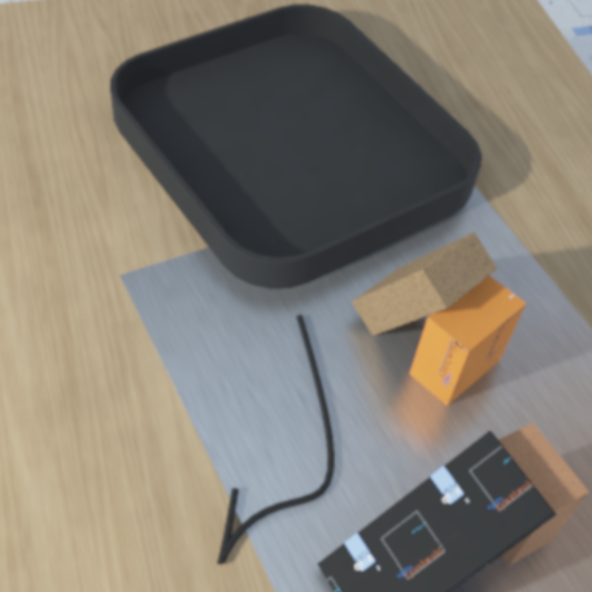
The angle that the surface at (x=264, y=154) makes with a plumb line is 90°.
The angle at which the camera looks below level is 51°.
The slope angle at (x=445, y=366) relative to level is 90°.
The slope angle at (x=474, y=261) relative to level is 31°.
